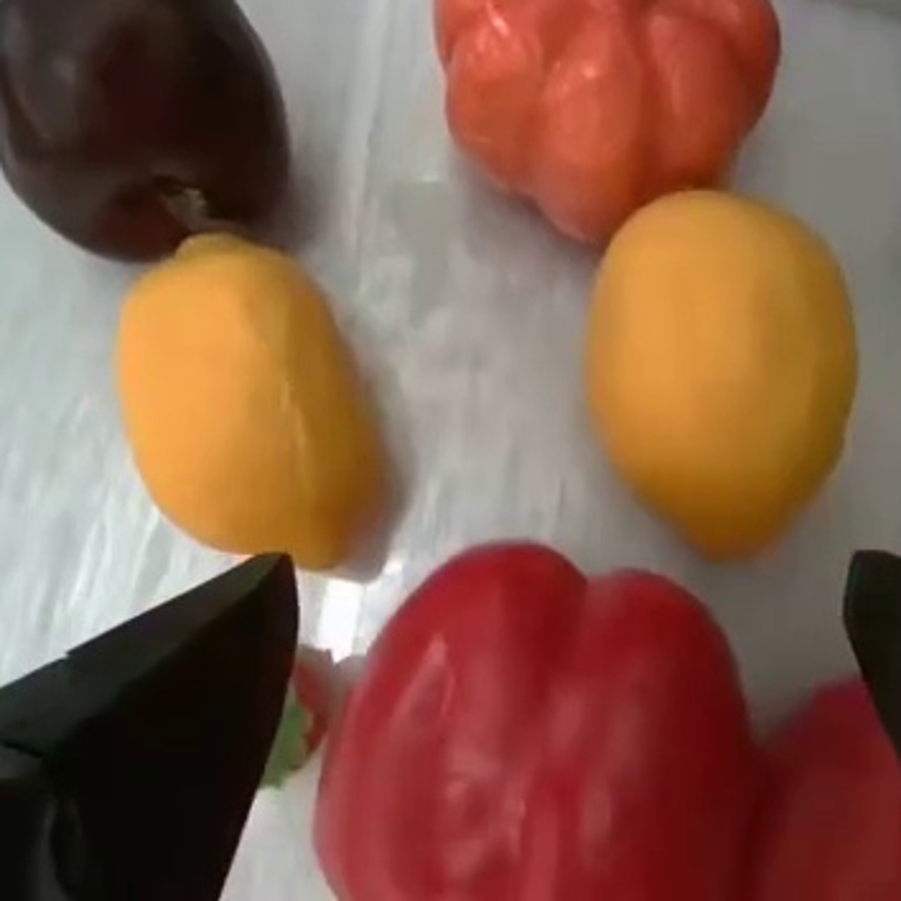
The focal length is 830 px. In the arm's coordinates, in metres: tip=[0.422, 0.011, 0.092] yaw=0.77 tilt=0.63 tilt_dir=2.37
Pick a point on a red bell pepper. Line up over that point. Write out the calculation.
Red bell pepper: at (540, 734)
Where the gripper would land: (559, 615)
Error right in the picture ≈ -0.005 m
Error up in the picture ≈ -0.019 m
Picture right, in the arm's axes = (cos(yaw), sin(yaw)) = (cos(0.77), sin(0.77)) = (0.718, 0.696)
Picture up, in the arm's axes = (-sin(yaw), cos(yaw)) = (-0.696, 0.718)
Move = error right · picture right + error up · picture up = -0.005 · (0.718, 0.696) + (-0.019) · (-0.696, 0.718) = (0.010, -0.017) m
New position = tip + move = (0.422, 0.011) + (0.010, -0.017) = (0.432, -0.006) m
Length of the move = √(0.010² + (-0.017)²) = 0.01972 m
Already lined up (within 0.02 m)? 0.01972 < 0.02, so yes
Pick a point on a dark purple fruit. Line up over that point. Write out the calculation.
Dark purple fruit: at (133, 113)
Where the gripper would land: (559, 615)
Error right in the picture ≈ -0.087 m
Error up in the picture ≈ 0.104 m
Picture right, in the arm's axes = (cos(yaw), sin(yaw)) = (cos(0.77), sin(0.77)) = (0.718, 0.696)
Picture up, in the arm's axes = (-sin(yaw), cos(yaw)) = (-0.696, 0.718)
Move = error right · picture right + error up · picture up = -0.087 · (0.718, 0.696) + 0.104 · (-0.696, 0.718) = (-0.135, 0.014) m
New position = tip + move = (0.422, 0.011) + (-0.135, 0.014) = (0.287, 0.025) m
Length of the move = √((-0.135)² + 0.014²) = 0.136 m
Already lined up (within 0.02 m)? 0.136 ≥ 0.02, so no
